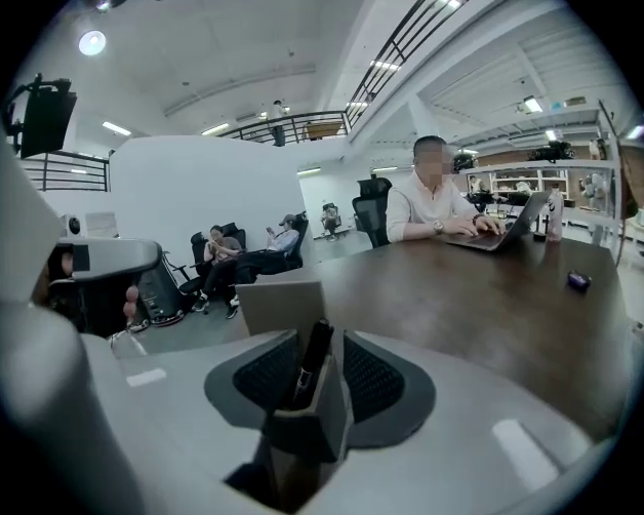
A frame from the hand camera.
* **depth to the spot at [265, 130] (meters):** 3.46
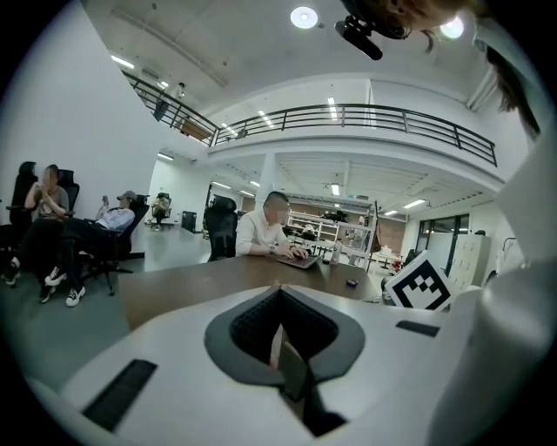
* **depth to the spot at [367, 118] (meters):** 2.07
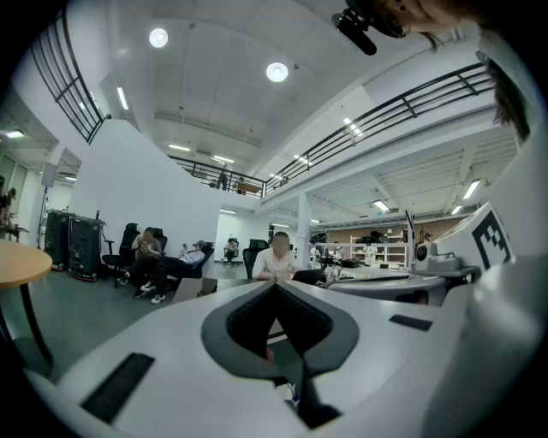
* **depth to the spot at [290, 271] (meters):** 1.46
